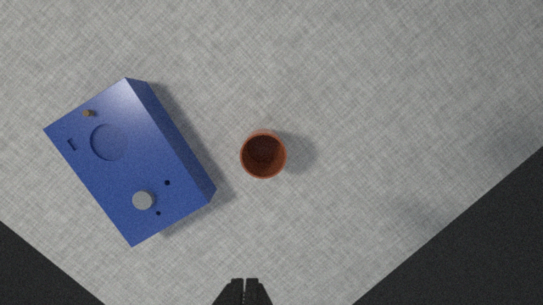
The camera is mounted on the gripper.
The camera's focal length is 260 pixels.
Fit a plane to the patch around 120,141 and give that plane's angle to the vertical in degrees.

90 degrees

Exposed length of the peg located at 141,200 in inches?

0.3 inches

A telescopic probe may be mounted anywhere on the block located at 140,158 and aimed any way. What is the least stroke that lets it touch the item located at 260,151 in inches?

2.2 inches

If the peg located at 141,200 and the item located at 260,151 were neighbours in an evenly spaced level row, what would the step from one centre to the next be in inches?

5.4 inches

